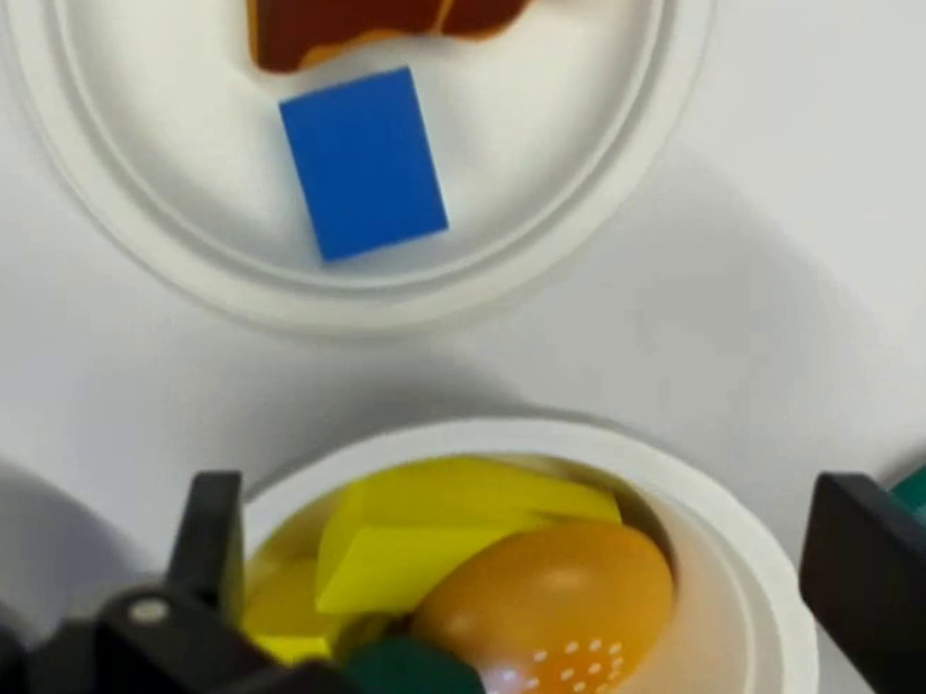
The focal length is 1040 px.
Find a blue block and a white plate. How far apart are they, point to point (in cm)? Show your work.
Blue block: pixel (352, 121), depth ≈ 23.7 cm
White plate: pixel (554, 100), depth ≈ 24.9 cm
Offset in the image plane ≈ 4.9 cm
Depth offset = 24.9 - 23.7 = 1.2 cm
Distance = sqrt(offset in the image plane^2 + depth offset^2) = sqrt(4.9^2 + 1.2^2) = 5.0 cm
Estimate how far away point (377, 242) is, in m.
0.249
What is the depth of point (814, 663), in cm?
25.1
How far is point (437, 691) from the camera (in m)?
0.239
